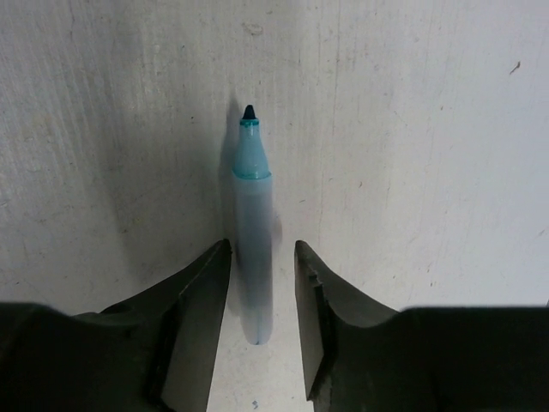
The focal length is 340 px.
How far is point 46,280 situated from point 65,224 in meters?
0.02

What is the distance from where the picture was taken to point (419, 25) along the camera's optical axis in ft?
0.52

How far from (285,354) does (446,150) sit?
0.507 ft

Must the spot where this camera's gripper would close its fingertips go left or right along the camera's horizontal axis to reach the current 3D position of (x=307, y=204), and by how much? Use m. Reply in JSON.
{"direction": "right", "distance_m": 0.022}

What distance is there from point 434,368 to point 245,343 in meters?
0.16

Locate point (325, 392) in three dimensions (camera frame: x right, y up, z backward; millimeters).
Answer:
(11, -40, -73)

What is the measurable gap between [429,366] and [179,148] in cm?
11.4

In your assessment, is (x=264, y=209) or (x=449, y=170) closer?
(x=264, y=209)

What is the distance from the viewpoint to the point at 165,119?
12.1cm

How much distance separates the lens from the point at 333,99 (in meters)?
0.15

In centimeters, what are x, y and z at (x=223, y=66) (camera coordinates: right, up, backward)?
(-1.9, 5.3, -12.4)

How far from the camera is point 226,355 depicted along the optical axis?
0.17 metres

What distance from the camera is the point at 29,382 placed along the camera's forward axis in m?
0.03

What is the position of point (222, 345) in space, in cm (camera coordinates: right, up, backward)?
(-2.6, -6.8, -17.0)

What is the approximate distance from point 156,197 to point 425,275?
0.19 meters

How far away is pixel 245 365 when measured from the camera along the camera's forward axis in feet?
0.60

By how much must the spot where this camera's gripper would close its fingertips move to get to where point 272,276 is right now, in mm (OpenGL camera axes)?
(5, -16, -18)

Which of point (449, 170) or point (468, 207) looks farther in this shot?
point (468, 207)

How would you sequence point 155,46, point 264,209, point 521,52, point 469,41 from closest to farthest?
point 155,46, point 264,209, point 469,41, point 521,52

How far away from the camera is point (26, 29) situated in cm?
9.5

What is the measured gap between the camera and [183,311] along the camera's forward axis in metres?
0.08

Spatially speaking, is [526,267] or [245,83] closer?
[245,83]

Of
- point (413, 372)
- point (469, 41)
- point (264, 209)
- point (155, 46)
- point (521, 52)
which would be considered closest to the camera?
point (413, 372)

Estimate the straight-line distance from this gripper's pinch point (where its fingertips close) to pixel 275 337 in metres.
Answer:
0.07

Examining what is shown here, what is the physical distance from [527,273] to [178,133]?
354mm

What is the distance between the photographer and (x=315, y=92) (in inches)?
5.73

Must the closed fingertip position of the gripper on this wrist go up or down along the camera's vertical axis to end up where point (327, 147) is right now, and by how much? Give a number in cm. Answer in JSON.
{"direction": "up", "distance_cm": 4.7}
